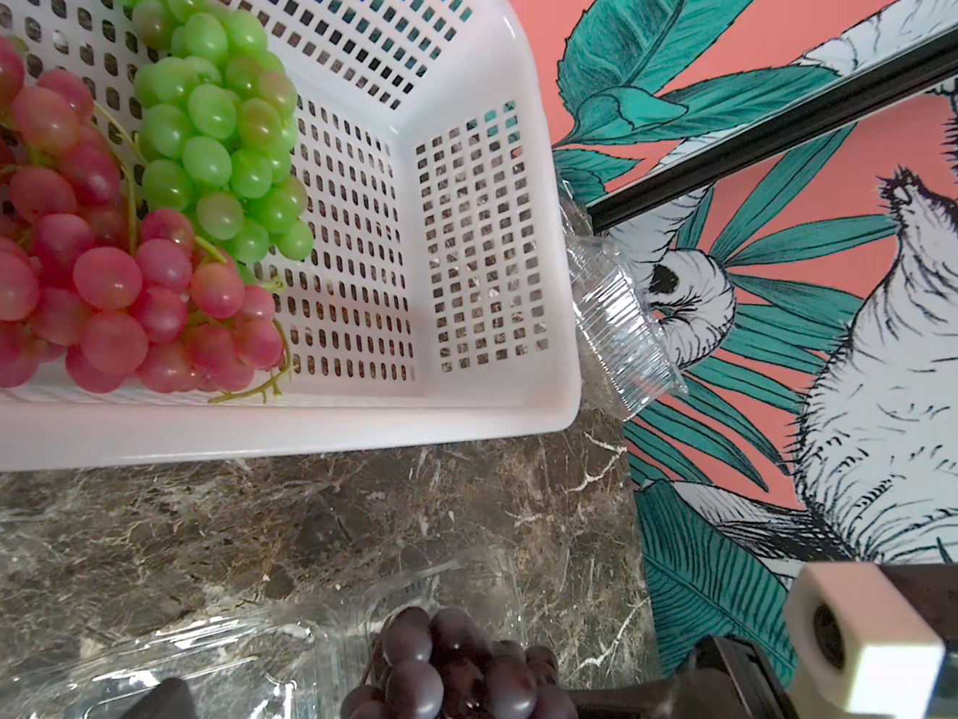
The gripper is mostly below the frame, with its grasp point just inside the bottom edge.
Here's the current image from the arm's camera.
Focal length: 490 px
Quick one: lateral offset from the jaws to the container at [268, 668]? Left by 80 millimetres.
Tell me how far the end effector's fingertips are from the white basket at [428, 298]. Around 296 millimetres.
How much more forward travel do the fingers need to be level with the container at [268, 668]? Around 105 millimetres.
